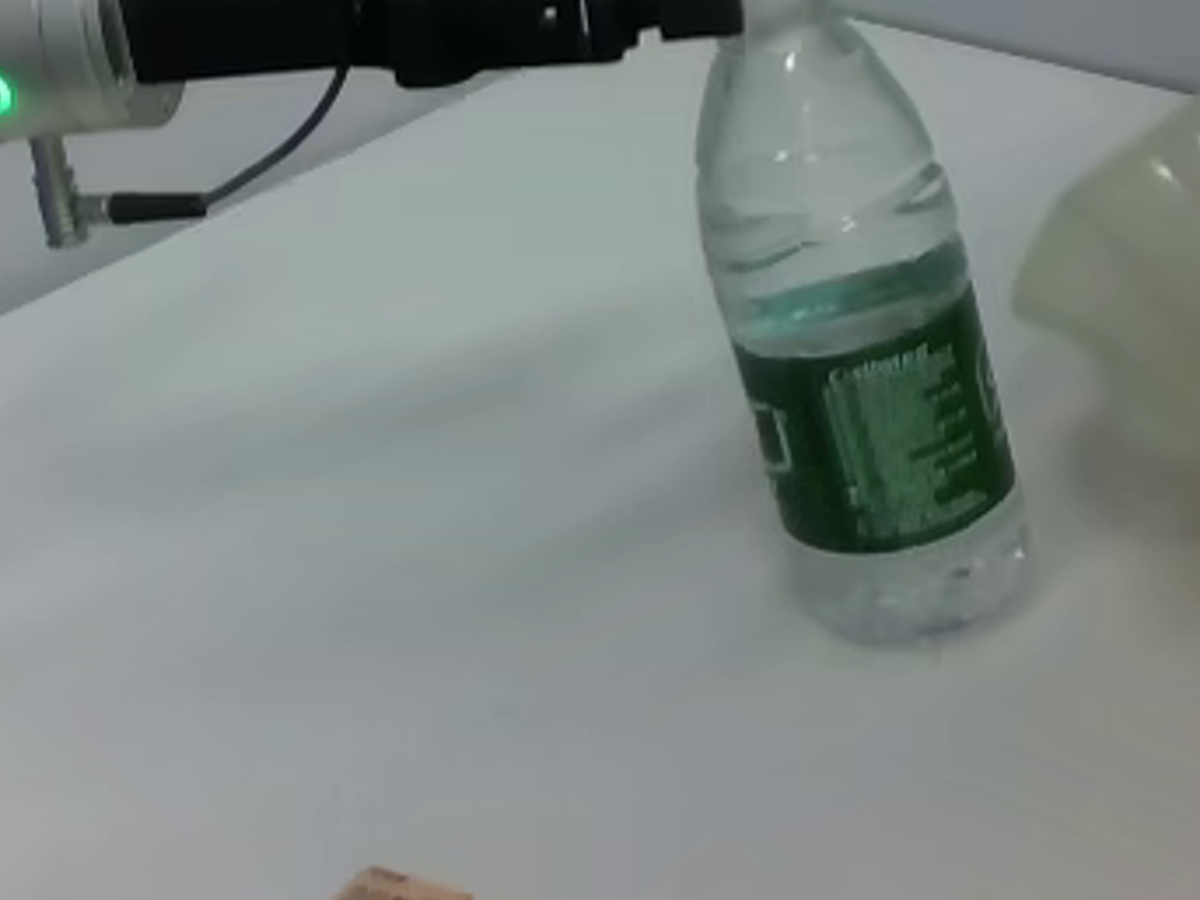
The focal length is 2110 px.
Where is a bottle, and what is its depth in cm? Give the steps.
Position in the image: (862, 323)
Endpoints: (718, 302), (963, 240)
Apparent size = sqrt((963 - 718)^2 + (302 - 240)^2) = 253 px
Physical size: about 5.9 cm
Depth = focal length * physical size / apparent size = 2110 * 5.9 / 253 = 49.2 cm
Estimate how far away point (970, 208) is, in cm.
73.3
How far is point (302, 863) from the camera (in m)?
0.518
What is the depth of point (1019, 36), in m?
0.838
